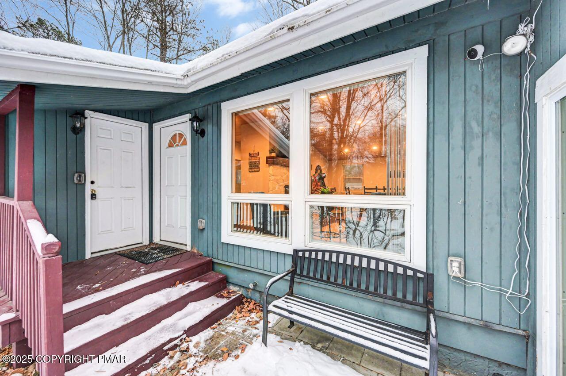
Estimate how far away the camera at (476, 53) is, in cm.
158.1
